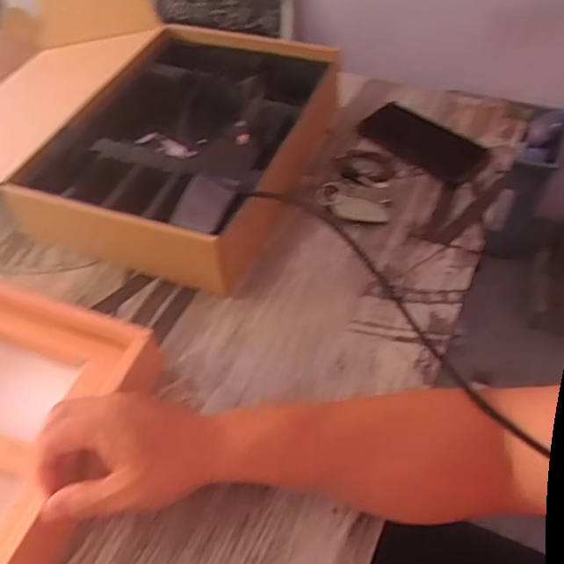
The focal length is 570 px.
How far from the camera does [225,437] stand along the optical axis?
16.18 inches

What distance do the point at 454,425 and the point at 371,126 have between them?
455mm

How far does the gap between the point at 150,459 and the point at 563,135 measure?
129.6 centimetres

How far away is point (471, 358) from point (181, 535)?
102.4 cm

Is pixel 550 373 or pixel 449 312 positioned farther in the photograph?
pixel 550 373

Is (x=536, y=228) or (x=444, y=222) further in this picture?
(x=536, y=228)

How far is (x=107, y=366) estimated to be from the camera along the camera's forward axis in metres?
0.501

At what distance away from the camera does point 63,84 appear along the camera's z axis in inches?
38.47

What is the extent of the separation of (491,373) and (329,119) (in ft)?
2.660

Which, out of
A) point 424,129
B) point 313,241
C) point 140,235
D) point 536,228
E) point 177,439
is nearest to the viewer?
point 177,439

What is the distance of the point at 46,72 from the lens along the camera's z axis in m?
0.958

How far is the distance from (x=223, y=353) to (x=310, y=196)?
0.810 ft

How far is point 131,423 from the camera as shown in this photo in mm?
397

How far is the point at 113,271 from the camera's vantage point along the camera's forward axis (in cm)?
64.3

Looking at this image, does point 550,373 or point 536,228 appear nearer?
point 550,373

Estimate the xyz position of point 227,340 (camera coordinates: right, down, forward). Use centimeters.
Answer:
(-5.4, 5.7, 56.0)

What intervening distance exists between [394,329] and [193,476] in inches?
9.75

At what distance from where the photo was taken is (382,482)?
416 millimetres

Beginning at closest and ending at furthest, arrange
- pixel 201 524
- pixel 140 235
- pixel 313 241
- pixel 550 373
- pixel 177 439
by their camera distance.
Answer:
1. pixel 177 439
2. pixel 201 524
3. pixel 140 235
4. pixel 313 241
5. pixel 550 373

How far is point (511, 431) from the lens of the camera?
1.329 ft

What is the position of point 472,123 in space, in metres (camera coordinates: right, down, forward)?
(0.249, -0.208, 0.752)

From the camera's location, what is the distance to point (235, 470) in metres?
0.407

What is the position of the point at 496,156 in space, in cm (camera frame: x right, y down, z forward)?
(26.8, -15.6, 71.7)
